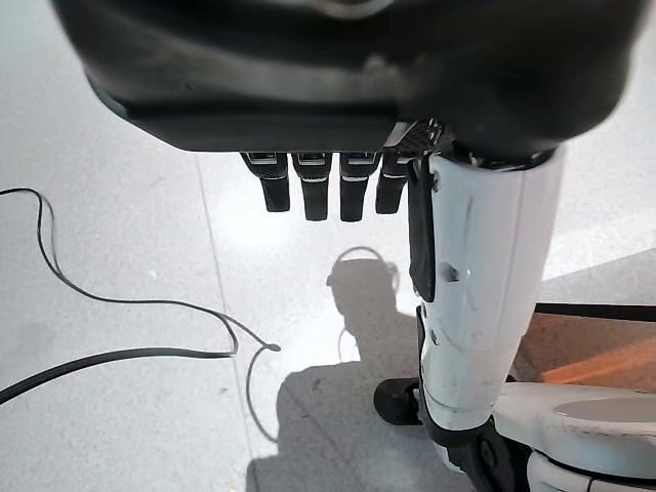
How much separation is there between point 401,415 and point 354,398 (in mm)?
71

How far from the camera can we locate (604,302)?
18.46 inches

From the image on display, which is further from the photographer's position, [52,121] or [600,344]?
[52,121]

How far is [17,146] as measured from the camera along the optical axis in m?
0.65

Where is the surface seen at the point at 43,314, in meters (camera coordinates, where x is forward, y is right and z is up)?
(0.541, -0.477, -0.119)

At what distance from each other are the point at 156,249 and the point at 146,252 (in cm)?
1.8

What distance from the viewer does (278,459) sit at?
17.43 inches

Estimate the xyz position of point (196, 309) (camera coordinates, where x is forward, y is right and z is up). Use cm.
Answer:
(51.7, -21.8, -10.5)

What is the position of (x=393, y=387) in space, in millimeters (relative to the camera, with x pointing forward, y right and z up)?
(428, 72, -188)

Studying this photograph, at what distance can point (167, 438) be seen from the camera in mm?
466

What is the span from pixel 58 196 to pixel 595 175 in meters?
0.92

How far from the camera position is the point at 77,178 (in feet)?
2.01

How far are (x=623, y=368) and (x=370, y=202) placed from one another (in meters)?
0.41

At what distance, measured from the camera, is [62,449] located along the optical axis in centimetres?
47.9

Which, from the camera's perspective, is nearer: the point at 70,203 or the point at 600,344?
the point at 600,344

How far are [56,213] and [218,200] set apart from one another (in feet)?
0.98

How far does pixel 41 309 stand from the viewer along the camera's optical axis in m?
0.54

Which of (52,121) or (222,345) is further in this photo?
(52,121)

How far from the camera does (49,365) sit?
516mm

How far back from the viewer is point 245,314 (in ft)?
1.66

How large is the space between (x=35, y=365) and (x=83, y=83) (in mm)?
546
